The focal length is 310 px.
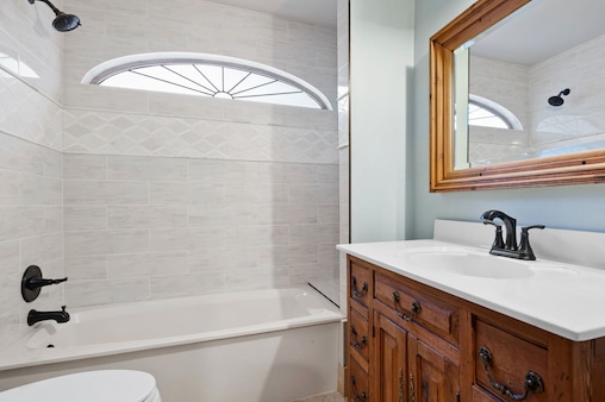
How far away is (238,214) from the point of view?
2.37 m

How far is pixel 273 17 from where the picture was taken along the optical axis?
2.44 meters

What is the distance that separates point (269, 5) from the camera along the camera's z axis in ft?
7.57

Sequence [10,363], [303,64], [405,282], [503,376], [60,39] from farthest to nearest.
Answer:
[303,64] > [60,39] > [10,363] > [405,282] > [503,376]

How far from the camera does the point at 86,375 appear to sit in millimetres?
1178

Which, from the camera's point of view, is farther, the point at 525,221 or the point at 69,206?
the point at 69,206

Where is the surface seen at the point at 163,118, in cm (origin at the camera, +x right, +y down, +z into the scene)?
(-95, -57, 223)

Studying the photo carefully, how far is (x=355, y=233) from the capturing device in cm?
169

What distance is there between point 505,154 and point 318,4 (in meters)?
1.78

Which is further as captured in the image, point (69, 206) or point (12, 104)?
point (69, 206)

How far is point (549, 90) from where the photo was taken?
108cm

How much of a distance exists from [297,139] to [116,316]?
1.73 meters

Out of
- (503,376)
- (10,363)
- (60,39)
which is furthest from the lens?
(60,39)

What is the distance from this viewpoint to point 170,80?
7.77 ft

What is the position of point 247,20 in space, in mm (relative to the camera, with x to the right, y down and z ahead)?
(-405, -1365, 2386)

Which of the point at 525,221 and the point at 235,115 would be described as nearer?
the point at 525,221

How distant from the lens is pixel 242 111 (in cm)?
236

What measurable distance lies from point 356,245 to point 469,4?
1.26 metres

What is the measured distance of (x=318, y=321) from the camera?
5.65 feet

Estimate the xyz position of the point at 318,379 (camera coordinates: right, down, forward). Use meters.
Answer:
(0.10, 1.03, 1.75)

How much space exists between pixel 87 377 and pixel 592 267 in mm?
1745

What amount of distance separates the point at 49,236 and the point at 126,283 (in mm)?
520

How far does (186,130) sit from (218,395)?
1687mm
